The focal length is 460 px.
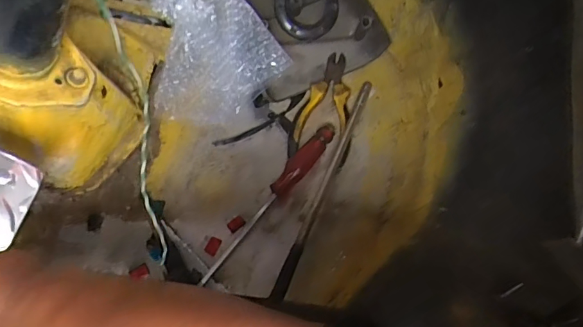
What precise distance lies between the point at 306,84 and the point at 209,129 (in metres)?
0.135

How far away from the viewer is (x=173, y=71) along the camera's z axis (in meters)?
0.506

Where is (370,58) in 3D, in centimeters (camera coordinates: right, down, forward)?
(10.0, -13.3, 58.6)

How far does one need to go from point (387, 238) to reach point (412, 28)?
0.866 feet

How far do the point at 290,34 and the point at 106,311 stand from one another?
41.3 centimetres

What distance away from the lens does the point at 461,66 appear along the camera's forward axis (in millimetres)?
492

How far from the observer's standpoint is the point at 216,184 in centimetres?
53.5

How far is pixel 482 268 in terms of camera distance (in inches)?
13.59

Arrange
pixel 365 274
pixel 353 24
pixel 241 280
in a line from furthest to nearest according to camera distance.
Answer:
pixel 353 24
pixel 241 280
pixel 365 274

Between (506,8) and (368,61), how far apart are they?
0.188 metres

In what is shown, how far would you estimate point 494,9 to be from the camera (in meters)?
0.450

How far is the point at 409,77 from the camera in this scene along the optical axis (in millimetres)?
558

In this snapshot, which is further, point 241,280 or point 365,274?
point 241,280

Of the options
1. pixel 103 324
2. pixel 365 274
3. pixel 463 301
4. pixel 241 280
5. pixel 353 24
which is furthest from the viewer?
pixel 353 24

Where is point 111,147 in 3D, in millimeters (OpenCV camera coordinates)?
(-206, -19, 527)

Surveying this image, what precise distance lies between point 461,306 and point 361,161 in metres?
0.230

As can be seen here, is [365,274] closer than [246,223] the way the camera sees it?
Yes

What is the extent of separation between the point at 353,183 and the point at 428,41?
0.188 metres

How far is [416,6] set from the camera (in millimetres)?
552

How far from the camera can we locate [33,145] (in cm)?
45.6

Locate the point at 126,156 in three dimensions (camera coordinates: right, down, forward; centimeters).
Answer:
(-19.1, -0.9, 53.6)

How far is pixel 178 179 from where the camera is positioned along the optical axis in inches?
20.99

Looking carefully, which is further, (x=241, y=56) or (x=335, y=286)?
(x=241, y=56)
